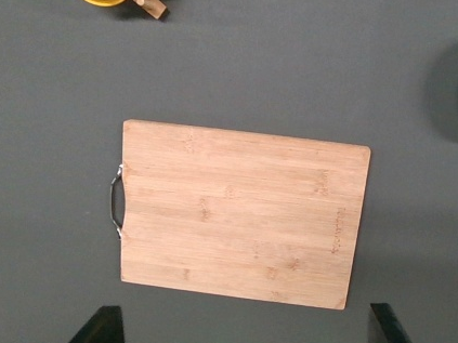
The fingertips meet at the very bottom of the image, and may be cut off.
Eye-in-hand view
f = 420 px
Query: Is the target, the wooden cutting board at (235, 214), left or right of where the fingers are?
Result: Left.
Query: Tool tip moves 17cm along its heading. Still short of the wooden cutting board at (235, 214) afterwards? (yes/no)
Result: Yes.
